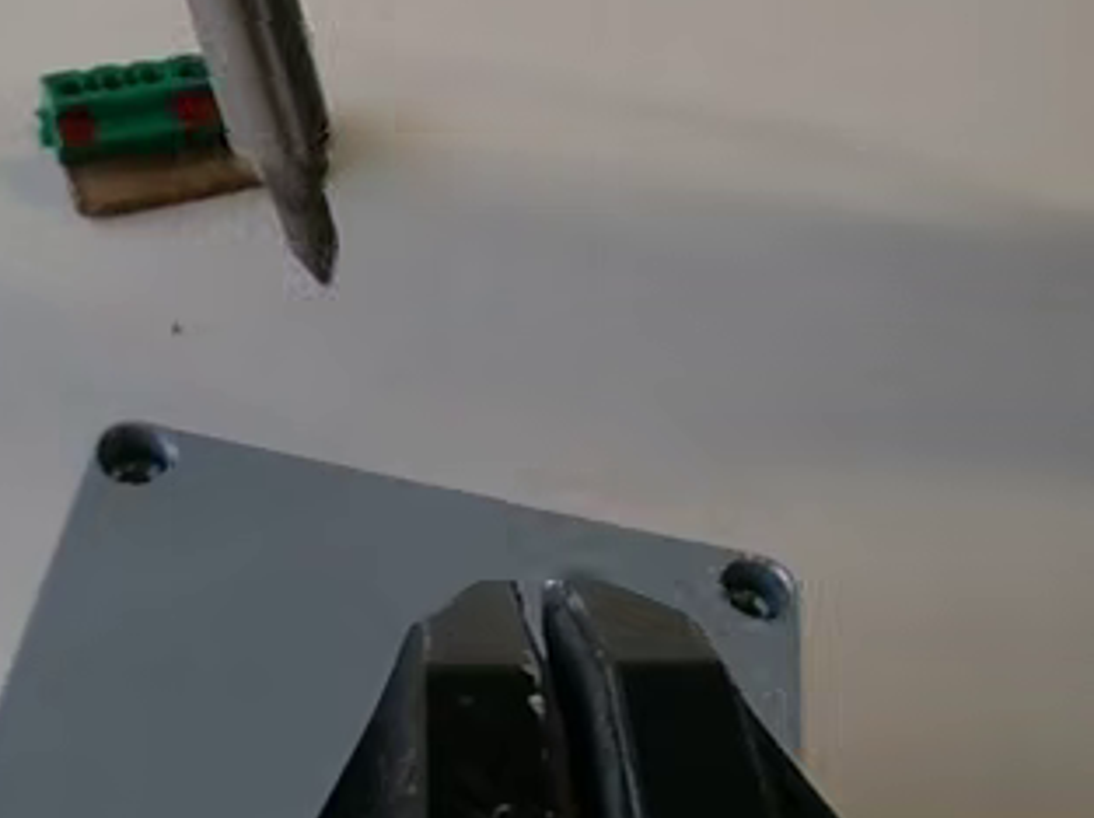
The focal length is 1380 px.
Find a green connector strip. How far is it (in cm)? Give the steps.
Location: (152, 106)
Edges: (124, 66), (133, 156)
Span in the image = sqrt((133 - 124)^2 + (156 - 66)^2) = 90 px
Physical span: about 1.6 cm
Distance = focal length * physical span / span in the image = 1380 * 1.6 / 90 = 24.5 cm
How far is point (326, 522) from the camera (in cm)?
13.6
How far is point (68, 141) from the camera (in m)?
0.23
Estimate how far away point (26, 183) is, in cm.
24.2
